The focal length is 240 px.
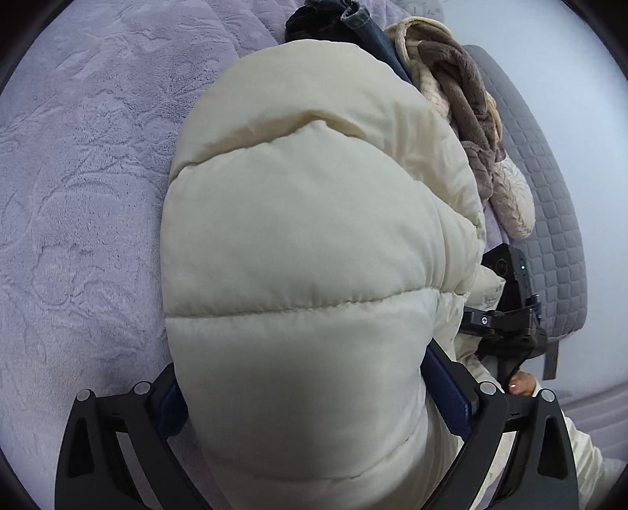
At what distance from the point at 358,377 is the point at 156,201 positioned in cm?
11.3

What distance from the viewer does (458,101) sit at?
261 millimetres

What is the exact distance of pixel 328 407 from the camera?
0.189 feet

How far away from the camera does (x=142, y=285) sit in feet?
0.285

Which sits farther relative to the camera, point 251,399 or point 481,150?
point 481,150

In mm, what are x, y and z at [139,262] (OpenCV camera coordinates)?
(-80, -2, 87)

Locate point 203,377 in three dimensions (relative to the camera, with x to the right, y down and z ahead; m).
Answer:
(-0.033, 0.033, 0.060)

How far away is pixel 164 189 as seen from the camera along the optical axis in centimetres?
9.8

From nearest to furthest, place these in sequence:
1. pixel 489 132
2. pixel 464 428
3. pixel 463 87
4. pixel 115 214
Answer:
pixel 464 428 → pixel 115 214 → pixel 463 87 → pixel 489 132

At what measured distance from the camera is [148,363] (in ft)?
0.270

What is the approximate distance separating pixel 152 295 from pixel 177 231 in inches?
1.91

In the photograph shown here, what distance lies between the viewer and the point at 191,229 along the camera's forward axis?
0.061 meters

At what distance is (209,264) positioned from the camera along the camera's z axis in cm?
5.8

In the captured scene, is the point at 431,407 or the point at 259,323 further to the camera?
the point at 431,407

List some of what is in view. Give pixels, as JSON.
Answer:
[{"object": "lavender bed cover", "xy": [79, 195]}]

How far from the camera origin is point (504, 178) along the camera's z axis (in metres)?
0.517

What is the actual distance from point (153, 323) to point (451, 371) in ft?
0.410

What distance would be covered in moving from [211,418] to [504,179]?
80.5 cm
